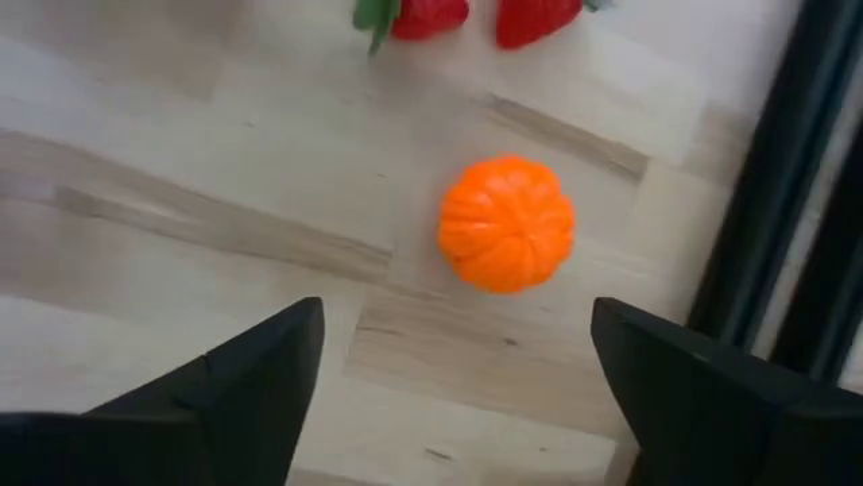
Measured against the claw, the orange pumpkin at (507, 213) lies right.
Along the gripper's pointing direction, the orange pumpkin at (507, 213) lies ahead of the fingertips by 5 centimetres.
